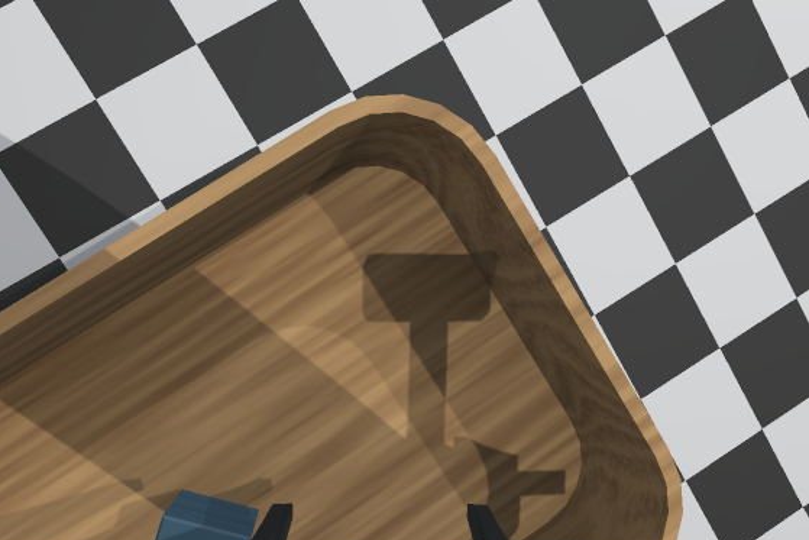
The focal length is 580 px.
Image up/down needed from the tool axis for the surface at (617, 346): up
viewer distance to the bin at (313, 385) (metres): 0.251
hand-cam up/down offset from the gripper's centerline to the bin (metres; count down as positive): -0.009
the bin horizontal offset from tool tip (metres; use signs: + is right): -0.029
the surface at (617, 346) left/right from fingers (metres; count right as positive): 0.111
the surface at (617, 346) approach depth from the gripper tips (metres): 0.112
